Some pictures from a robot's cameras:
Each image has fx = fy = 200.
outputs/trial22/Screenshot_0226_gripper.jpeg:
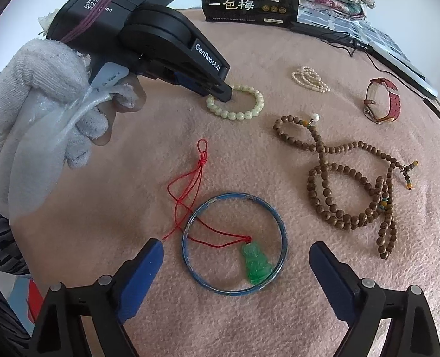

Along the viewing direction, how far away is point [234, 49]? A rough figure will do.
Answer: 266 millimeters
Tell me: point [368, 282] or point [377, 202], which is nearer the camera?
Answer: point [368, 282]
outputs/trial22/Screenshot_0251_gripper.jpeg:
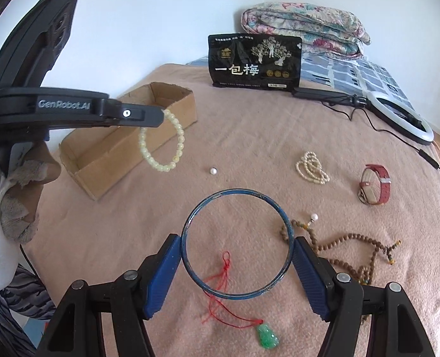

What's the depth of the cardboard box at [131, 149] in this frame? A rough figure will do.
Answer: 280 millimeters
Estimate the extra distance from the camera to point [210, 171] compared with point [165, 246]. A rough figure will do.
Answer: 176 millimeters
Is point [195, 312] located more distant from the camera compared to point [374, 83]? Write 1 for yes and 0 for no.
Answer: 0
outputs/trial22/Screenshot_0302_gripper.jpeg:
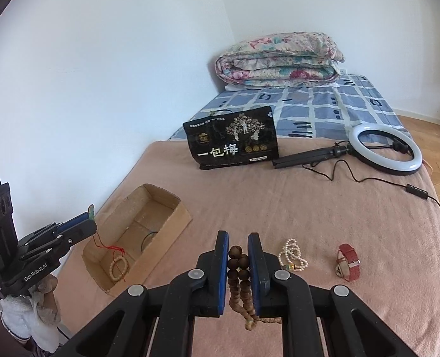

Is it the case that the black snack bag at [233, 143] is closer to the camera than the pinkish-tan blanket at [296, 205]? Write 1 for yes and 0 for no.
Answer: 0
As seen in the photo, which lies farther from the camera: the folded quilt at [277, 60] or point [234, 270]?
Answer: the folded quilt at [277, 60]
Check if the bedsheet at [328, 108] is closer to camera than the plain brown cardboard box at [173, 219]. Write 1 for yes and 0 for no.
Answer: 0
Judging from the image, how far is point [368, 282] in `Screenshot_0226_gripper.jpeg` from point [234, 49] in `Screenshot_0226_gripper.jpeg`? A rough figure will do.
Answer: 332 millimeters
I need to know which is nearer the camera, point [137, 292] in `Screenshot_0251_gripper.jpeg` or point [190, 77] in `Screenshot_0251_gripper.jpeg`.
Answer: point [137, 292] in `Screenshot_0251_gripper.jpeg`
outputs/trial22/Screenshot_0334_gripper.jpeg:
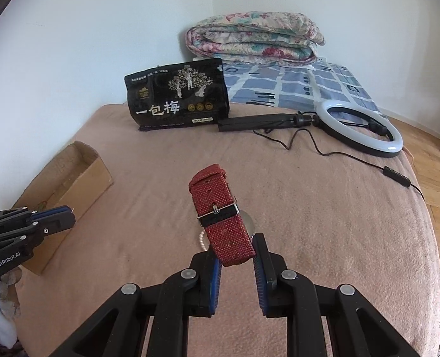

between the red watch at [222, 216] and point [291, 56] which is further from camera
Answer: point [291, 56]
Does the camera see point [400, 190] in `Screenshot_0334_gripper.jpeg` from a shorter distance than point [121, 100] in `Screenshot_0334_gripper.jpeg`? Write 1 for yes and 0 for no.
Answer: 1
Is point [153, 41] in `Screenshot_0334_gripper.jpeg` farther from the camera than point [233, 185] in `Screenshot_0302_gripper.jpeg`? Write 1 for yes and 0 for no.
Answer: 1
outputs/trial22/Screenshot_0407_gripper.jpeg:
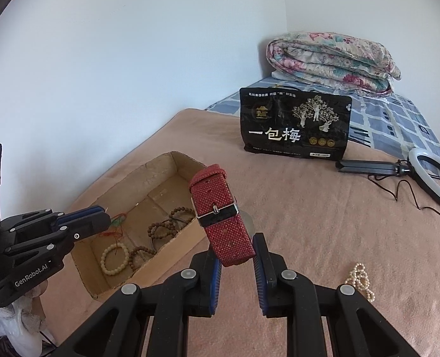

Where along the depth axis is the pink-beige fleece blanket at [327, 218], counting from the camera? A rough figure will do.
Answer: 280 millimeters
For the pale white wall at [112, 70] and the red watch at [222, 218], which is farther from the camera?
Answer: the pale white wall
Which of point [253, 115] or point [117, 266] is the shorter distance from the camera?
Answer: point [117, 266]
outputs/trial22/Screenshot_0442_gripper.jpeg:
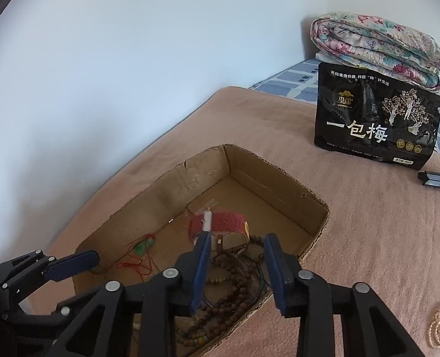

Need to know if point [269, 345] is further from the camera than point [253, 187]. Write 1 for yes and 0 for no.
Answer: 0
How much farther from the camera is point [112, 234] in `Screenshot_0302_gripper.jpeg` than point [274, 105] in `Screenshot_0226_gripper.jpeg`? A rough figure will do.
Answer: 246 millimeters
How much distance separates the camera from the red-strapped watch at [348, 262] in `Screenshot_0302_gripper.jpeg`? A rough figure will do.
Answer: 216 millimeters
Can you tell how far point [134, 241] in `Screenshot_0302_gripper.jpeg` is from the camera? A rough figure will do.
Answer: 424 millimeters
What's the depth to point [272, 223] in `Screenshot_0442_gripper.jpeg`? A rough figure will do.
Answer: 223 millimeters
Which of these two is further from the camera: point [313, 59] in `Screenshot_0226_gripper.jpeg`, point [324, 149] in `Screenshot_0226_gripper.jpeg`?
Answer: point [313, 59] in `Screenshot_0226_gripper.jpeg`
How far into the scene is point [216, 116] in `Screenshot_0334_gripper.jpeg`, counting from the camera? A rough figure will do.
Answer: 420 millimeters
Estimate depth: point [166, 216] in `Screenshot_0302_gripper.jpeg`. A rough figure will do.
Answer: 455 millimeters
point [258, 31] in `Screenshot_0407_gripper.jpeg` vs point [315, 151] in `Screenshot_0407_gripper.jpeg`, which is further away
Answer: point [258, 31] in `Screenshot_0407_gripper.jpeg`
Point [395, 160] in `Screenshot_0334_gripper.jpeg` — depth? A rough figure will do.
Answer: 299 millimeters
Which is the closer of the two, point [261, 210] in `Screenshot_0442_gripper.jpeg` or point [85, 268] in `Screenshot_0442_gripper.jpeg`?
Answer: point [85, 268] in `Screenshot_0442_gripper.jpeg`
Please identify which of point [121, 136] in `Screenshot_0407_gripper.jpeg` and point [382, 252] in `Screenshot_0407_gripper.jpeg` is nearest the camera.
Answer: point [382, 252] in `Screenshot_0407_gripper.jpeg`
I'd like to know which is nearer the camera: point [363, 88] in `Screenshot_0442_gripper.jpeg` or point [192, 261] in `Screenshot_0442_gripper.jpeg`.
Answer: point [192, 261] in `Screenshot_0442_gripper.jpeg`
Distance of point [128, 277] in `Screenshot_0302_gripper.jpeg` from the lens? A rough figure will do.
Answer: 297 millimeters
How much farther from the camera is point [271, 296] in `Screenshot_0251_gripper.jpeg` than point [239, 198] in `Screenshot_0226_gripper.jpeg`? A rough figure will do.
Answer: 25 millimeters
